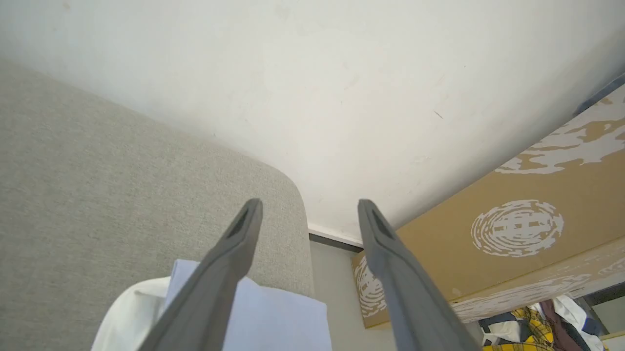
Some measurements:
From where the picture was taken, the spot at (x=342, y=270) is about thirty-four inches away.
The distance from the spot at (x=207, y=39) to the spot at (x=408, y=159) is twenty-one inches.
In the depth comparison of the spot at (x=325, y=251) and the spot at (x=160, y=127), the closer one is the spot at (x=160, y=127).
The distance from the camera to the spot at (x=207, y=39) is sixteen inches.
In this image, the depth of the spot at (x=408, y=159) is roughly twenty-five inches.
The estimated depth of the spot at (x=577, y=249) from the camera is seventeen inches.
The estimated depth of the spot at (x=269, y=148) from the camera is twenty-two inches.
